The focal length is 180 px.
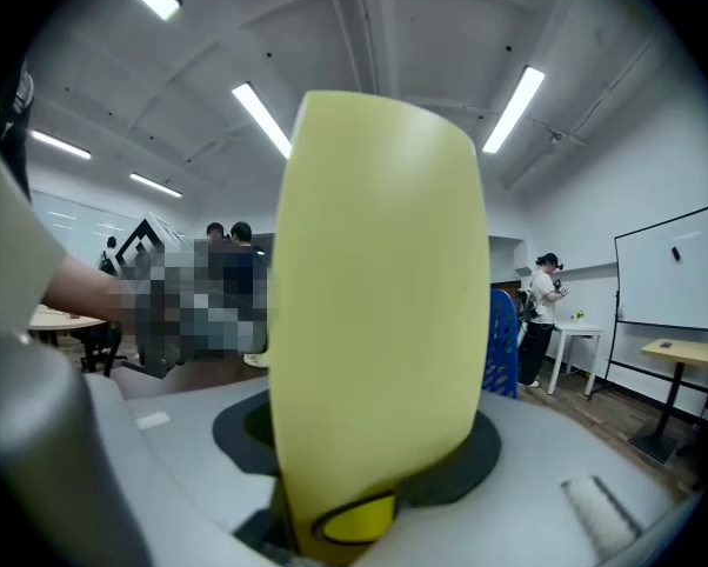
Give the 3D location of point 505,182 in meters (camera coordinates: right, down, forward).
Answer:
(2.836, -1.907, 2.457)

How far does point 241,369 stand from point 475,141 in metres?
3.57

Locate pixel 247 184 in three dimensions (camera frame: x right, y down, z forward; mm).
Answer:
(-2445, -2280, 3424)

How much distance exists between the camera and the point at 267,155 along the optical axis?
2991 millimetres

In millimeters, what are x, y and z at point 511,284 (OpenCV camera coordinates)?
(3342, 8, 3039)

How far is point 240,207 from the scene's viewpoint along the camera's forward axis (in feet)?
11.34

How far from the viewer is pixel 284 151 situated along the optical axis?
6.353ft

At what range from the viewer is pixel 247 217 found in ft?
11.27

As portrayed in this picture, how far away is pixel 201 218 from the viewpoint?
363.6 cm

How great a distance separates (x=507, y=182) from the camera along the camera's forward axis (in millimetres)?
2394

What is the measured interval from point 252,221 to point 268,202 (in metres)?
0.55

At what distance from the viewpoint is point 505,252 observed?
3219 mm

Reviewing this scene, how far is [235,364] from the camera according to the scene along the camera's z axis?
55.2 cm

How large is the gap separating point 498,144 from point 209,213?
5.72 metres

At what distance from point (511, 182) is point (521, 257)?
137.1 centimetres

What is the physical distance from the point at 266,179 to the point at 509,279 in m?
5.69

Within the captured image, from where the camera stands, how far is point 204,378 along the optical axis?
0.41m
